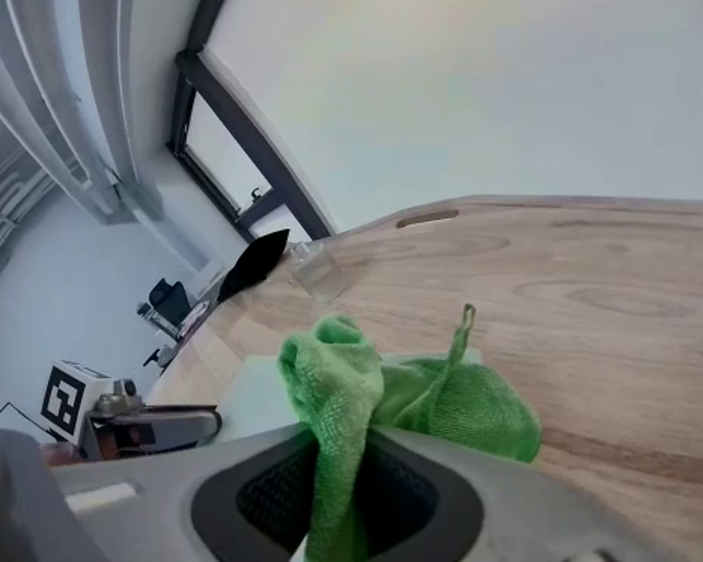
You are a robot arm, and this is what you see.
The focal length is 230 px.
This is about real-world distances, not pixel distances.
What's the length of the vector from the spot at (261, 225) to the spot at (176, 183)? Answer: approx. 788 millimetres
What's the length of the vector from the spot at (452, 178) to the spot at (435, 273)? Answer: approx. 569 millimetres
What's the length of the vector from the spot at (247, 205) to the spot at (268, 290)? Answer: approx. 1353 millimetres
